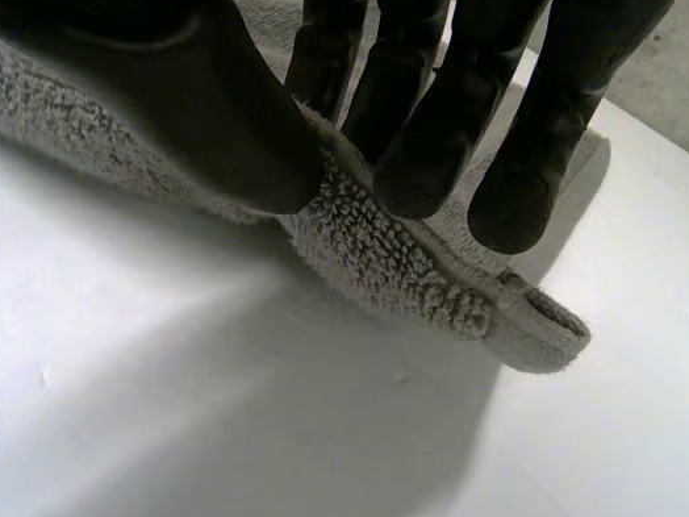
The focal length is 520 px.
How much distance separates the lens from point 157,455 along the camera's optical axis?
132mm

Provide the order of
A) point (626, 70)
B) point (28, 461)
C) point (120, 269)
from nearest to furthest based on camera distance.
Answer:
point (28, 461) < point (120, 269) < point (626, 70)

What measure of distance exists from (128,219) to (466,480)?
0.452ft

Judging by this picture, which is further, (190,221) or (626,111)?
(626,111)

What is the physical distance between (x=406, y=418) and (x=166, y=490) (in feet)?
0.241

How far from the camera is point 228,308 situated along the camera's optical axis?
0.545 ft

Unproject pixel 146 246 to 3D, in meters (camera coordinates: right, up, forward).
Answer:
(-0.065, 0.004, 0.171)

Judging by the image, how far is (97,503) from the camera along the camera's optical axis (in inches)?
4.77

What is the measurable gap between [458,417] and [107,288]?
119 mm

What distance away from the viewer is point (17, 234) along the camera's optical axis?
0.523 ft

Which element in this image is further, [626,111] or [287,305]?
[626,111]

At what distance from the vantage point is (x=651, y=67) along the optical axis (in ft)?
1.865

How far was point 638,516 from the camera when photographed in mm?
174

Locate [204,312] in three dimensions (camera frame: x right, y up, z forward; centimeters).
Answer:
(-4.4, -1.7, 16.2)

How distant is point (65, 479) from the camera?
122mm

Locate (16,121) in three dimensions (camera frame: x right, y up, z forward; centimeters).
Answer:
(-10.8, 4.5, 16.9)

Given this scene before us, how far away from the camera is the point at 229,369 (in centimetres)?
15.3

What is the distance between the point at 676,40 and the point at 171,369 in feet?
2.055

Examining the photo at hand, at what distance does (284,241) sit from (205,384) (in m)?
0.063

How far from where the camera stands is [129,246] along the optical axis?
16.9 centimetres

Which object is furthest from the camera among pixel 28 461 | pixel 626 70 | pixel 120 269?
pixel 626 70

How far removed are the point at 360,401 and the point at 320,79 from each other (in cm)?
9.7
